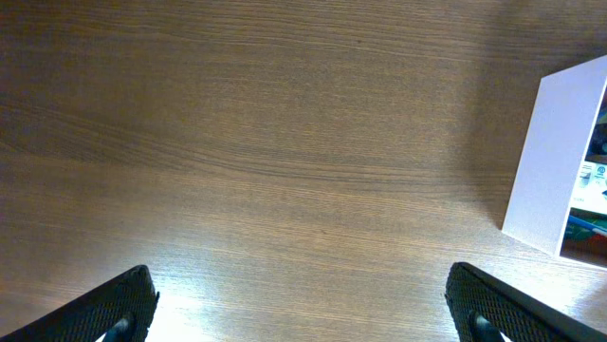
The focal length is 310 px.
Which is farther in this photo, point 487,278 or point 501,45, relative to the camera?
point 501,45

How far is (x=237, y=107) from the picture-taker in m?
0.401

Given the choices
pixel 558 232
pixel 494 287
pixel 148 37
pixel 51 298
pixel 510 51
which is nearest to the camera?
pixel 494 287

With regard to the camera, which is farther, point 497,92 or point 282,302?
point 282,302

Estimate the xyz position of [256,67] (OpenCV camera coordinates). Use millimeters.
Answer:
(-63, -133, 395)

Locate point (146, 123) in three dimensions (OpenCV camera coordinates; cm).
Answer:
(-21.5, -6.6, 41.4)

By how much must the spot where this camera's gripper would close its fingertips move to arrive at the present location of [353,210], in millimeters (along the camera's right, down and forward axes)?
(62, 15, 298)

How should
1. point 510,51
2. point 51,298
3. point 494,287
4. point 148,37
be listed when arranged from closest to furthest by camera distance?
point 494,287 → point 510,51 → point 148,37 → point 51,298

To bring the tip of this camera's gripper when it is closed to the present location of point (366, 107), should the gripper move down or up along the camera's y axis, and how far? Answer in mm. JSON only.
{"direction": "up", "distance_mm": 113}

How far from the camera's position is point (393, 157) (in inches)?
15.13

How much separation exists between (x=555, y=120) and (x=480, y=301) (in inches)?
13.29

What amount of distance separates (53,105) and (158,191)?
19.4 centimetres

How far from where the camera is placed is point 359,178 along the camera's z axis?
390mm

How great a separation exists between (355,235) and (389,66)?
0.707ft

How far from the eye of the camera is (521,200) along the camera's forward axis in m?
0.349

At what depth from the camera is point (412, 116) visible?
0.379m

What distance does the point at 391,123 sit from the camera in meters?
0.382

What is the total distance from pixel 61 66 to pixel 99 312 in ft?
1.606

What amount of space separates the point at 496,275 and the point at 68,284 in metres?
0.585

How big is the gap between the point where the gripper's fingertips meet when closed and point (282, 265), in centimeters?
32.6

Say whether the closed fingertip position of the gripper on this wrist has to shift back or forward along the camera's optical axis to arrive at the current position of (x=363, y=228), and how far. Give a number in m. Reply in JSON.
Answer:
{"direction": "forward", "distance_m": 0.298}

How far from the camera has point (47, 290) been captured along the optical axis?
17.51 inches

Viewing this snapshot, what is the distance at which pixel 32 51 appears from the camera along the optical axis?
1.393 feet

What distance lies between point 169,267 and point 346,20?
40.1 cm

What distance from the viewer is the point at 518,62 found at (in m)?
0.363

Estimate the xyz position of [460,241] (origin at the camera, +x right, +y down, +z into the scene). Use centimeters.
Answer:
(19.3, 8.7, 38.2)
